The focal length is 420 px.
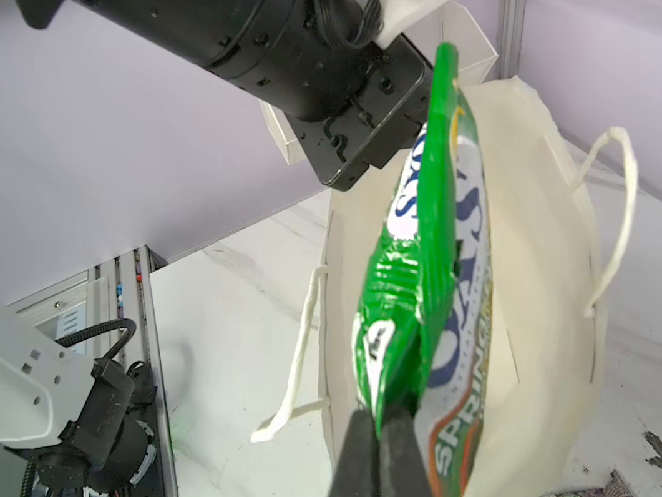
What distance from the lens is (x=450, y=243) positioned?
9.3 cm

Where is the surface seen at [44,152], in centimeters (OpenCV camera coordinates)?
(-37.4, -12.3, 58.6)

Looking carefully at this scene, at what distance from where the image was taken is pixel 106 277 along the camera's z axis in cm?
70.8

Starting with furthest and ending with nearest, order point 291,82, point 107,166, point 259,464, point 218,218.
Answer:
point 218,218
point 107,166
point 259,464
point 291,82

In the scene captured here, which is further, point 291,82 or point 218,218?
point 218,218

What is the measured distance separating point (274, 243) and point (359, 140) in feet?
1.673

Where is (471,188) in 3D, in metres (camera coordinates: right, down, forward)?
(0.035, -0.014, 0.101)

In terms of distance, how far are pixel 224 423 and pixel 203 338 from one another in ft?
0.387

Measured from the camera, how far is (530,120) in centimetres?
22.7

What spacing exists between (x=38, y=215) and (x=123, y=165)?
130mm

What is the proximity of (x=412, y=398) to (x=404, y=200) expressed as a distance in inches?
1.58

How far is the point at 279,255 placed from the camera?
65.6cm

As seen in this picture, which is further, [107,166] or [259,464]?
[107,166]

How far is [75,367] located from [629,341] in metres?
0.557

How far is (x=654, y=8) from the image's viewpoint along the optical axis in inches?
18.85

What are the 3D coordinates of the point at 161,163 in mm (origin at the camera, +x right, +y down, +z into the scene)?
(-253, -125, 658)

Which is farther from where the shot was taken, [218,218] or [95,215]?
[218,218]

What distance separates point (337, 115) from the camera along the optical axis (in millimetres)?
186

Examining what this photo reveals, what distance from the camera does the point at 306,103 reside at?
0.175 meters

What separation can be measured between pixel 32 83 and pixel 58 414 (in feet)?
1.228

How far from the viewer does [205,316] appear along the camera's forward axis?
618 mm

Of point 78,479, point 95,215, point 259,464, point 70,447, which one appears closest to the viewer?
point 70,447

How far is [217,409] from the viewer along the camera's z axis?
533mm
